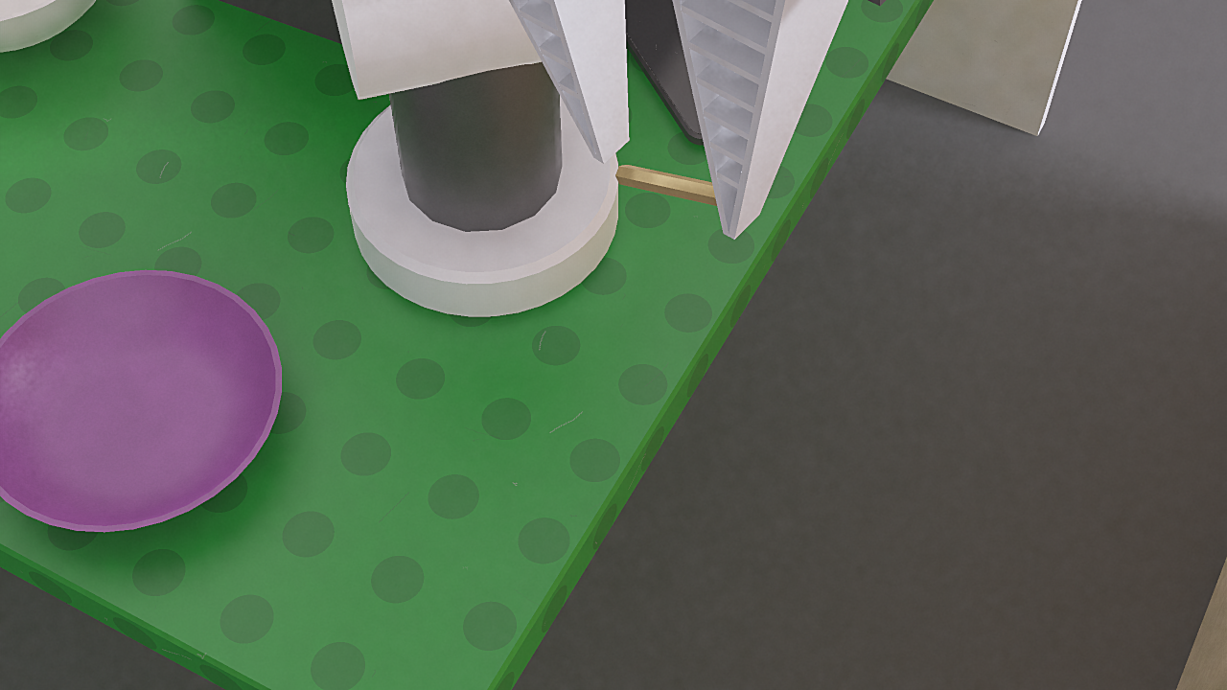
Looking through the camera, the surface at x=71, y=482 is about 79.3 centimetres away.
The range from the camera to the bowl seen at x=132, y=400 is 81.9 centimetres.
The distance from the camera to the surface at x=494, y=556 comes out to 77.7 centimetres.
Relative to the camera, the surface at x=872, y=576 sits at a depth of 146.3 centimetres.
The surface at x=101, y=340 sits 83.4 centimetres from the camera.
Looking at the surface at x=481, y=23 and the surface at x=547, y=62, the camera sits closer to the surface at x=547, y=62.
